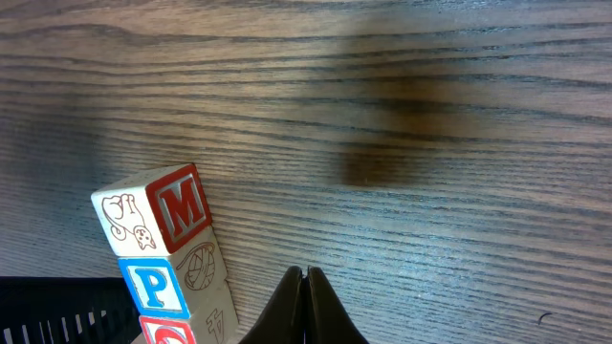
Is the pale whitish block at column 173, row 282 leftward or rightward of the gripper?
Left.
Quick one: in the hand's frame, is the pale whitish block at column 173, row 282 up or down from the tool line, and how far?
Down by 2.2 cm.
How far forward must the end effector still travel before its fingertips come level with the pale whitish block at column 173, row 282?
2.3 cm.
